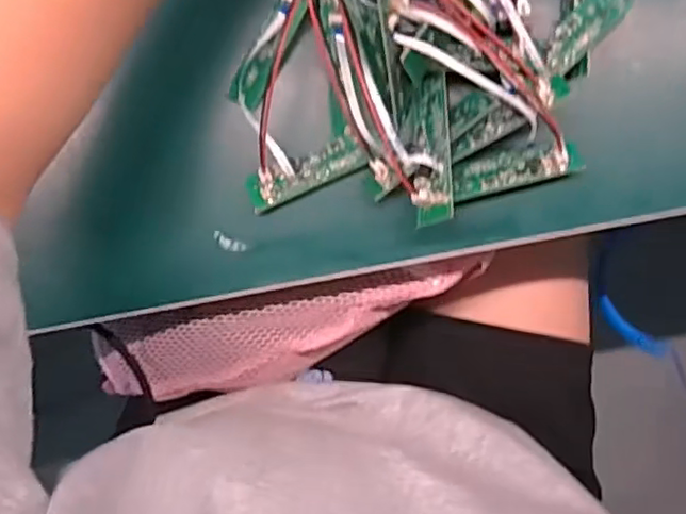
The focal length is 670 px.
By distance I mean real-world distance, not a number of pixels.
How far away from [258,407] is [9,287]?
182mm

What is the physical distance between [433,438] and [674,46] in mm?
264

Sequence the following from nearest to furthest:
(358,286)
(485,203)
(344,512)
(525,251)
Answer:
(344,512) < (485,203) < (358,286) < (525,251)

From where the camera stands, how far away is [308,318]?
417 mm

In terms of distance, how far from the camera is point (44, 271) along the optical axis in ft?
1.333

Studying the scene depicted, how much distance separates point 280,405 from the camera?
40.1 cm

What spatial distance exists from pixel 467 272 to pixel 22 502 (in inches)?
10.48

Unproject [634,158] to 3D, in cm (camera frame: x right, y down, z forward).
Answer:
(16.7, -5.7, 36.7)

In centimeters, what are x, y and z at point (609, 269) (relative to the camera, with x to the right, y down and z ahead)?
(25.0, 1.2, 60.5)

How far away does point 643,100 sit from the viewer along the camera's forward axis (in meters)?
0.368

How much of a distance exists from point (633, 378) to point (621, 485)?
0.105 meters

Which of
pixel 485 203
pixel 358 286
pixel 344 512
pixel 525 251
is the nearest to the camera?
pixel 344 512

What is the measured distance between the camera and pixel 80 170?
0.413 m

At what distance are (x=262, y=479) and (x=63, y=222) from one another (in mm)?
221

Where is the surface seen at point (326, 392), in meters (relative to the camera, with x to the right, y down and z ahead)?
(-0.008, 0.084, 0.426)

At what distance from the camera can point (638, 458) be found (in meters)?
0.615

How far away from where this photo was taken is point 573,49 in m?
0.343

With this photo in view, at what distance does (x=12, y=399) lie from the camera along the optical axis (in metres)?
0.249

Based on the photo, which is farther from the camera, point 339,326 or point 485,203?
point 339,326

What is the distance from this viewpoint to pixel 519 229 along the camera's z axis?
1.229 ft

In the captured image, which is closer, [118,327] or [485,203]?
[485,203]

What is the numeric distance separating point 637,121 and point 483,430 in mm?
194
